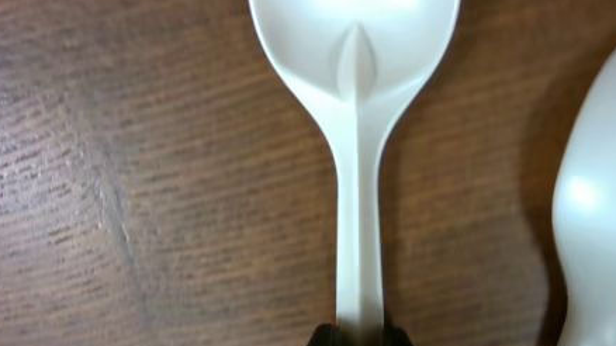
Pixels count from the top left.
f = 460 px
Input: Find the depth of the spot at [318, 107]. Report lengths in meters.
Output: 0.087 meters
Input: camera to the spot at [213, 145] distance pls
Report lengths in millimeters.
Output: 97 millimeters
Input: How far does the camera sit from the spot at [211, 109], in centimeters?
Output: 9.6 centimeters
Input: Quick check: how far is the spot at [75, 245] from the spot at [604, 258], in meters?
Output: 0.107 meters
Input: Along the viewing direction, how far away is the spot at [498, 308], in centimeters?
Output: 9.2 centimeters
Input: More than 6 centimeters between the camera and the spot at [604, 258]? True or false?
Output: true
